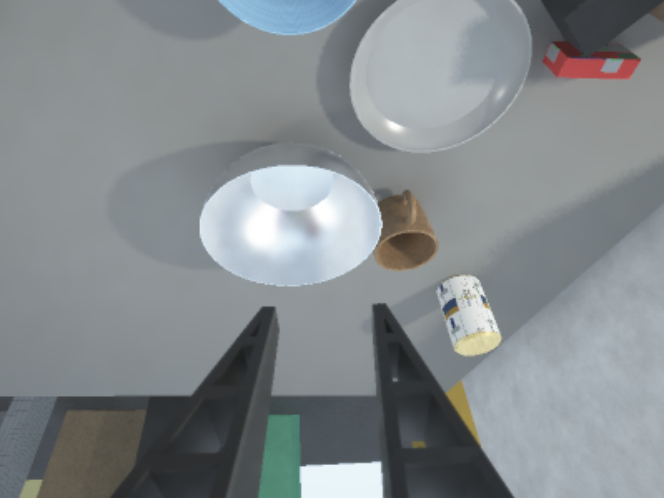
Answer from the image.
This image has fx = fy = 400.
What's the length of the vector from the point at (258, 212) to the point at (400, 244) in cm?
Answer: 19.5 centimeters
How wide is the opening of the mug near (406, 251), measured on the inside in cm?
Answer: 7.4 centimeters
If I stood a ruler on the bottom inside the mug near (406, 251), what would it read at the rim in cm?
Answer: 6.3 centimeters
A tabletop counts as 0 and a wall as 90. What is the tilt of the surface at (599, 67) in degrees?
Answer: 2 deg
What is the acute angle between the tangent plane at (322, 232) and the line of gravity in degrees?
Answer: 38 deg
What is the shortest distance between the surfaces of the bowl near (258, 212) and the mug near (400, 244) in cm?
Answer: 1.9 centimeters
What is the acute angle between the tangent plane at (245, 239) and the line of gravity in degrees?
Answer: 28 deg
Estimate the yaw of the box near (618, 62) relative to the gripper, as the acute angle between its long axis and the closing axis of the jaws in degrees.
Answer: 6 deg
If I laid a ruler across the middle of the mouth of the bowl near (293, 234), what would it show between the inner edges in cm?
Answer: 18.5 centimeters
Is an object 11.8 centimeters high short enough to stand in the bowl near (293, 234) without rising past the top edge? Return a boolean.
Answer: false
